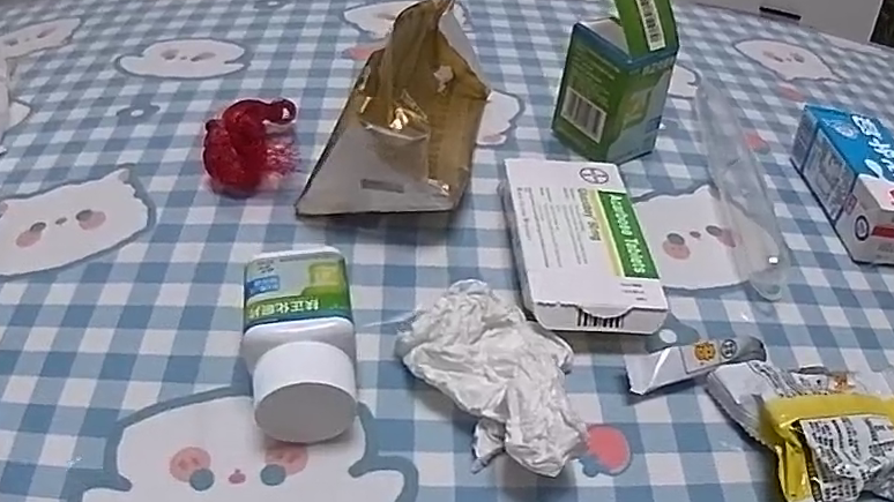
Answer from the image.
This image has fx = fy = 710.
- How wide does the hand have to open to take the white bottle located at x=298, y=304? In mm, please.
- 41 millimeters.
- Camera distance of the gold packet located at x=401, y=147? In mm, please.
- 305 millimeters.
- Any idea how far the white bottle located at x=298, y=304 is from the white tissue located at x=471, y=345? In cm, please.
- 7.0 centimeters.
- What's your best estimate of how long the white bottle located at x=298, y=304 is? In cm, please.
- 7.4 centimeters.
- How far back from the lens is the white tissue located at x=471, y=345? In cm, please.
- 27.8 centimeters.
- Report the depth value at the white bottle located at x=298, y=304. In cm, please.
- 25.6 centimeters.
